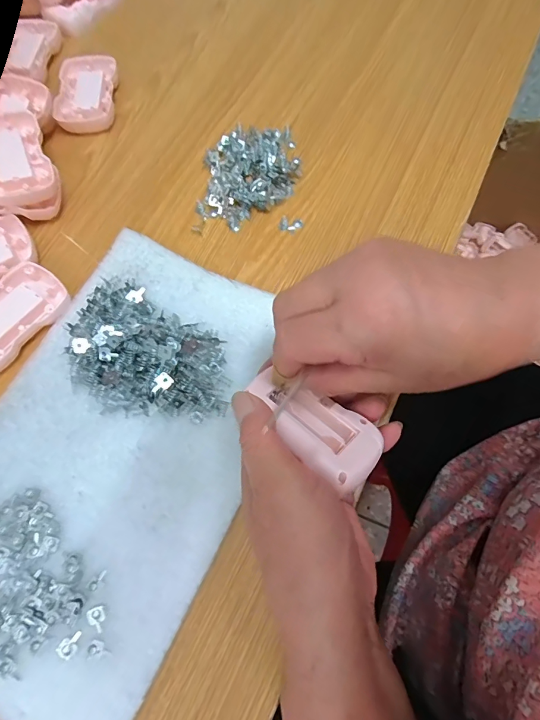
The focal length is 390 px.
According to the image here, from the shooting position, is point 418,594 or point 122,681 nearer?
point 122,681

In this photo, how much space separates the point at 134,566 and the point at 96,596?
2.6 centimetres

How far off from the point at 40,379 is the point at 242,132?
283 mm

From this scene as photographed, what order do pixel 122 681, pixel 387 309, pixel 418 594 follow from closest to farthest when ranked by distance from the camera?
pixel 387 309 → pixel 122 681 → pixel 418 594

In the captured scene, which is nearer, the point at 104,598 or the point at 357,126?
the point at 104,598

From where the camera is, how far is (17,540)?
24.6cm

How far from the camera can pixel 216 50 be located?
418 mm

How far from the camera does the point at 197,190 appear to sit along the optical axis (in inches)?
13.68

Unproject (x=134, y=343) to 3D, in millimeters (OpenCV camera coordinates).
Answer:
(-94, -11, 267)

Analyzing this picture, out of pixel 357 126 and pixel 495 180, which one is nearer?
pixel 357 126

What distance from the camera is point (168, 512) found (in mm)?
251

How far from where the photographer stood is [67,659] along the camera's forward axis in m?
0.223

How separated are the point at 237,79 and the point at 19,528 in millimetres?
455

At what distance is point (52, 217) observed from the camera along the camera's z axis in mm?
338

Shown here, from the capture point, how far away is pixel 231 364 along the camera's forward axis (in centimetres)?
28.1

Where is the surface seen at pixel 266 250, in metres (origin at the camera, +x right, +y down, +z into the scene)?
(-0.003, -0.092, 0.327)

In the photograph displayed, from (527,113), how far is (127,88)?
5.272 ft

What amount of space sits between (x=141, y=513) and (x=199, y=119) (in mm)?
369

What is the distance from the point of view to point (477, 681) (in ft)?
0.720

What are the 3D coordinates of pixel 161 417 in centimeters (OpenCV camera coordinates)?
(-7.6, 4.0, 27.1)

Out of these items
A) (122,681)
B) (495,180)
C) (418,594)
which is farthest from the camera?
(495,180)

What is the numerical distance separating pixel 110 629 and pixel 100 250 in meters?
0.276

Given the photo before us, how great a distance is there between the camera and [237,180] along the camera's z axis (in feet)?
1.114
